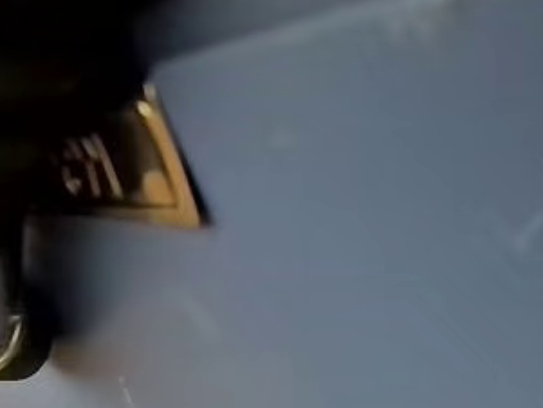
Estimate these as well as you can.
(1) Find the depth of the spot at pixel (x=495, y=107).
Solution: 7.4 cm
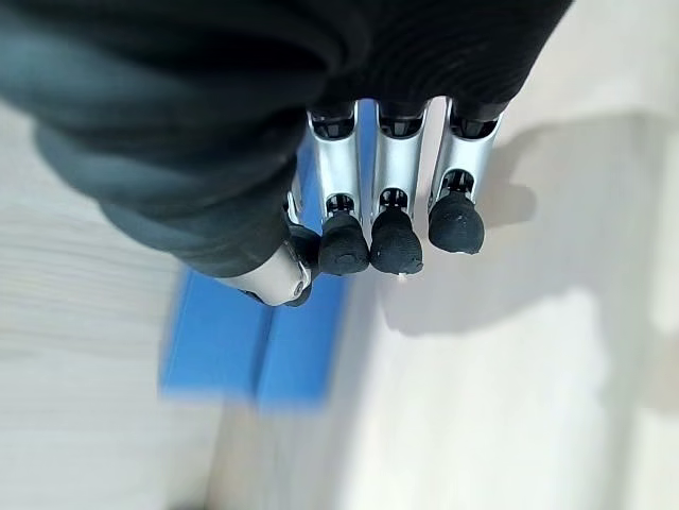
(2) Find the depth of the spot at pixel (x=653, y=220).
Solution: 11.2 cm
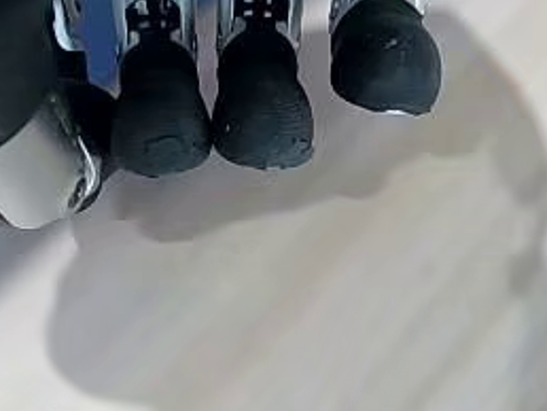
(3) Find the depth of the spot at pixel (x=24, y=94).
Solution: 6.9 cm
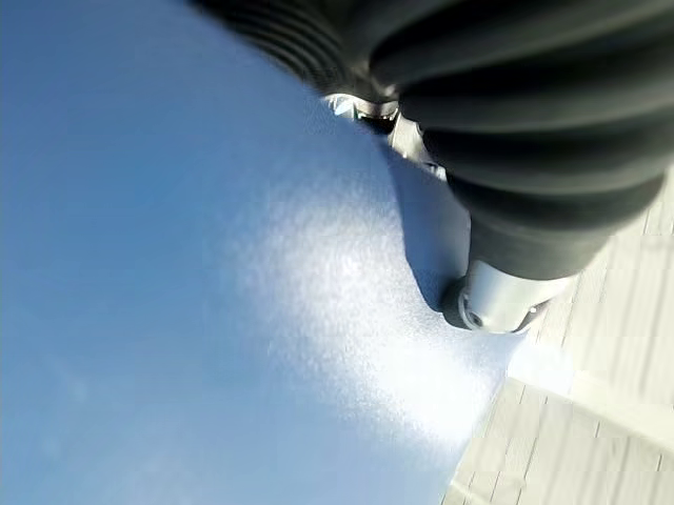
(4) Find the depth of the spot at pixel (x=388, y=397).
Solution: 12.0 cm
